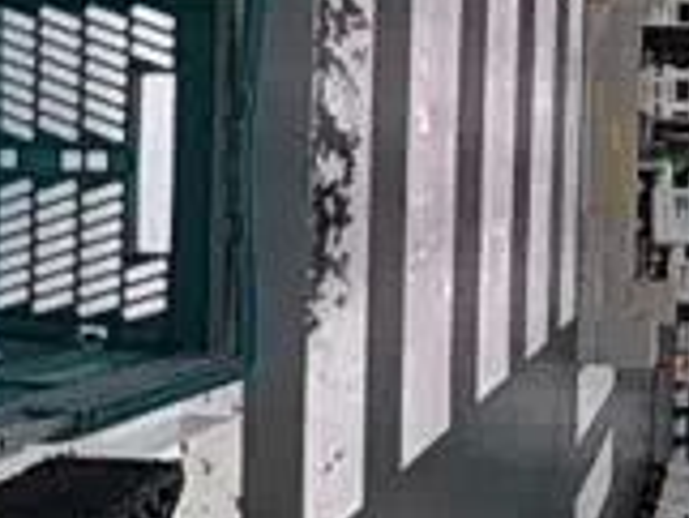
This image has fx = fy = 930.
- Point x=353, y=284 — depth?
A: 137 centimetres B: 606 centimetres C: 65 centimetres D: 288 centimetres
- D
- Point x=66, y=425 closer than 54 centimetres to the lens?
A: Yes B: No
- A
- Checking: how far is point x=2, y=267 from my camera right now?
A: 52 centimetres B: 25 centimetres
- A
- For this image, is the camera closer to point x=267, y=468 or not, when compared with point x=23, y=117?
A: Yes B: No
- B
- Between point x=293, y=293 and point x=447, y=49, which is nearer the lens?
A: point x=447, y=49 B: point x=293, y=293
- B
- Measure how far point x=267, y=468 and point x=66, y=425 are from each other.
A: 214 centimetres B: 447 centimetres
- A
